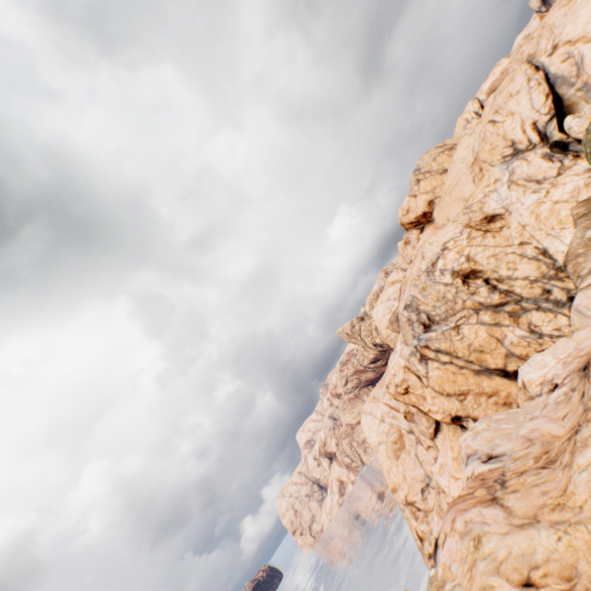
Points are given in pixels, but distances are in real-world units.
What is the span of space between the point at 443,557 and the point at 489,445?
22.1 ft

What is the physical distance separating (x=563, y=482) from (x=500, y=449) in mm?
4813

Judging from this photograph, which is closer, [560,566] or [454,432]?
[560,566]

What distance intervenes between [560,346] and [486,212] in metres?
16.9

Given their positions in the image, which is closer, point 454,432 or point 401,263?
point 454,432

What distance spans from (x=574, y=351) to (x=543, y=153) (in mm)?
20290

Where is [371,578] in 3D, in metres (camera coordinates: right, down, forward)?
(15.65, 57.07, 64.83)

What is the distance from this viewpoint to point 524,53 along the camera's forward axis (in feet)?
100

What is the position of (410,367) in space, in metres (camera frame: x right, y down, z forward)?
(12.97, 8.02, 36.01)

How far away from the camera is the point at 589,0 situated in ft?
85.5

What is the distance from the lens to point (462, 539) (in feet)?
41.8

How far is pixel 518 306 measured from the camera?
27827 mm

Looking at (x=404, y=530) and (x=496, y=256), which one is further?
(x=404, y=530)

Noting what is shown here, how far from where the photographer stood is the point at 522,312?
27.6 metres

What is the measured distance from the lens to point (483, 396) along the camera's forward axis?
102 feet

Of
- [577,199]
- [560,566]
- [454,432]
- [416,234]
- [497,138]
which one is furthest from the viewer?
[416,234]

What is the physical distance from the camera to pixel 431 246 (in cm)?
3470

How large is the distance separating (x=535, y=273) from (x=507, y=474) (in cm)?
2020

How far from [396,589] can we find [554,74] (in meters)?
71.4

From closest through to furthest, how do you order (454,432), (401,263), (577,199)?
(577,199), (454,432), (401,263)

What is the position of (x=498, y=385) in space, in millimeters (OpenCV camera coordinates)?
(18657, 8246, 29729)

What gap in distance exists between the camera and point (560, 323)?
2599 centimetres

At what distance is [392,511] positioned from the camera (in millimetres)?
78177
